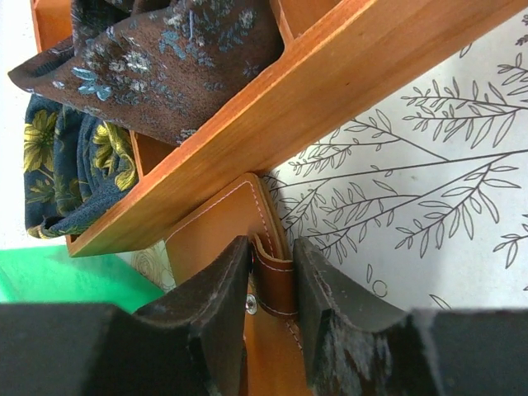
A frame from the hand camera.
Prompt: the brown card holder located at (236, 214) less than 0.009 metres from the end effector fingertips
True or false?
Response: False.

